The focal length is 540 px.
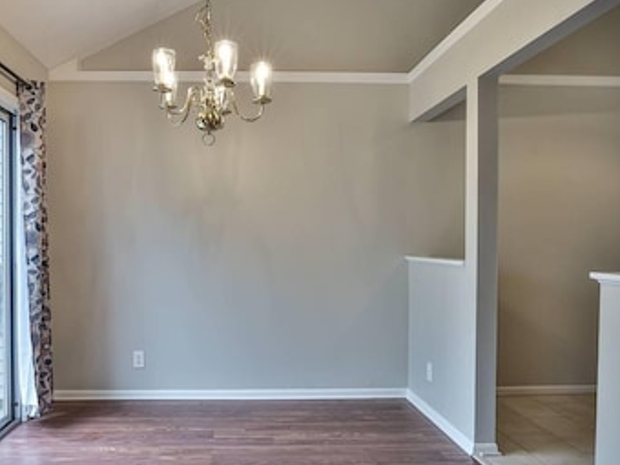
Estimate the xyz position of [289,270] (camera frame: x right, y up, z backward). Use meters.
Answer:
(-0.18, -0.30, -4.16)

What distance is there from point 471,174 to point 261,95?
4.76ft

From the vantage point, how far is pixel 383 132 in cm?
431

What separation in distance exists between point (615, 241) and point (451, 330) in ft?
6.25

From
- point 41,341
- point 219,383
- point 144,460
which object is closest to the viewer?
point 144,460

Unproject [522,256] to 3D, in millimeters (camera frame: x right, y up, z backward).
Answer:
(1650, -202, -4499)

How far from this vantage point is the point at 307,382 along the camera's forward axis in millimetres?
4172

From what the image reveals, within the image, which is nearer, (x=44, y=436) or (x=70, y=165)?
(x=44, y=436)

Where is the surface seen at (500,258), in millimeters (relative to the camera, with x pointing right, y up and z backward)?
(1483, -217, -4494)

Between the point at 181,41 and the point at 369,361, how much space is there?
2.84 m

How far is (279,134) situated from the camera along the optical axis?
4177 millimetres

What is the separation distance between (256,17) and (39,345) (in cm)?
283

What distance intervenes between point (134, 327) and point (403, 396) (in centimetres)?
216

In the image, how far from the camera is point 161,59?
7.74 feet

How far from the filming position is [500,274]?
450 centimetres

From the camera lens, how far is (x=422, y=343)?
13.2ft

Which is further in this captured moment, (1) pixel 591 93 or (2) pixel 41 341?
(1) pixel 591 93

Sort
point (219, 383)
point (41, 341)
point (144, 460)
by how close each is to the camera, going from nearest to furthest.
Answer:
point (144, 460), point (41, 341), point (219, 383)

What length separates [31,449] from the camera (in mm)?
2955

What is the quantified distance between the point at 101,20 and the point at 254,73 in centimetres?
173

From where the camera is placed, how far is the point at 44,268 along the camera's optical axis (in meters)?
3.51

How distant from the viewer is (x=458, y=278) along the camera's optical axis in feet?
11.3

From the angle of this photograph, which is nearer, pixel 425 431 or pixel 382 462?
pixel 382 462
